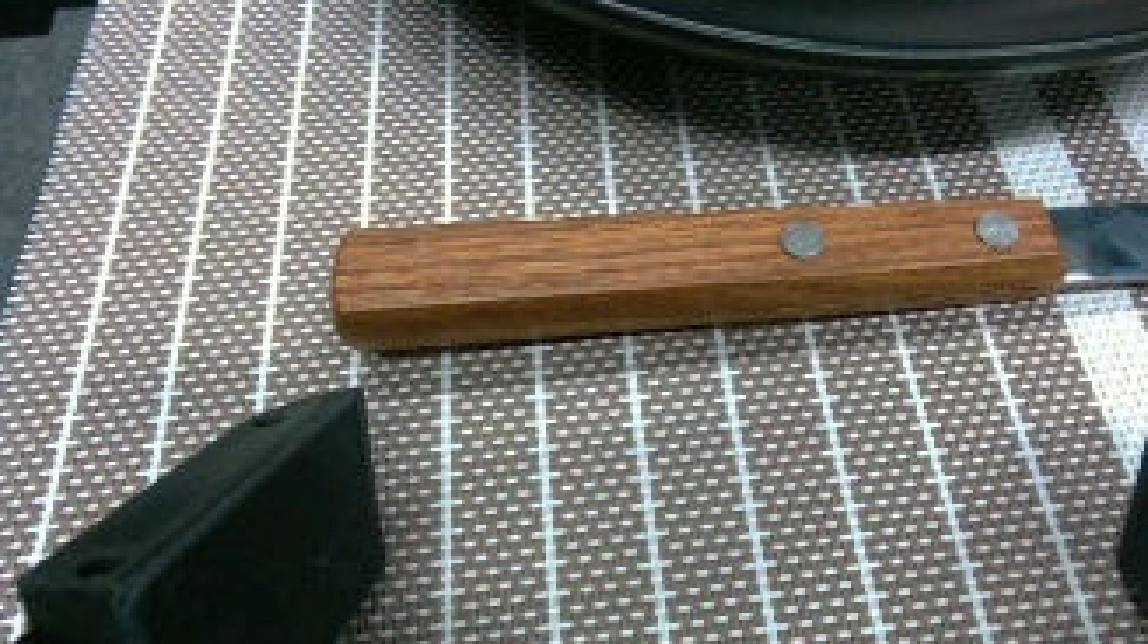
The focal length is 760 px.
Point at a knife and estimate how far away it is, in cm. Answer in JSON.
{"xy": [449, 285], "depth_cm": 9.8}
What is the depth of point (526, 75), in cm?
13.1
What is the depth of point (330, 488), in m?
0.074
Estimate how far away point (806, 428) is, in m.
0.103
